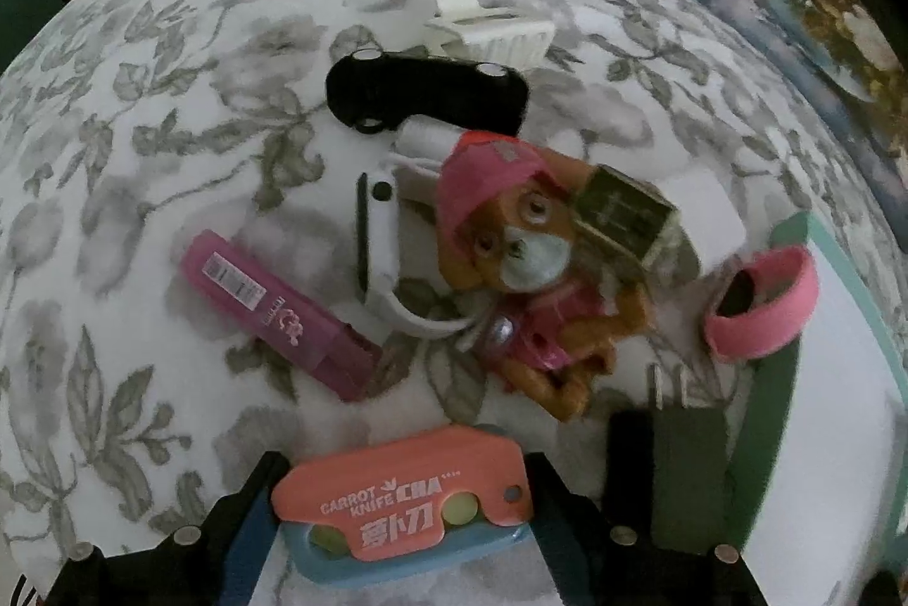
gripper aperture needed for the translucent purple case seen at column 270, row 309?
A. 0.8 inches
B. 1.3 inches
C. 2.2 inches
A
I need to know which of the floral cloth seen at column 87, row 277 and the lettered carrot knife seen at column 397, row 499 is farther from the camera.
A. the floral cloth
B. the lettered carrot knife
A
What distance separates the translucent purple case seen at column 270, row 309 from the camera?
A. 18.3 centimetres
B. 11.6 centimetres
B
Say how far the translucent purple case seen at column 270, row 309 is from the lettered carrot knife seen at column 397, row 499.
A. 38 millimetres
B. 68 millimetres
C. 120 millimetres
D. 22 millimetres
B
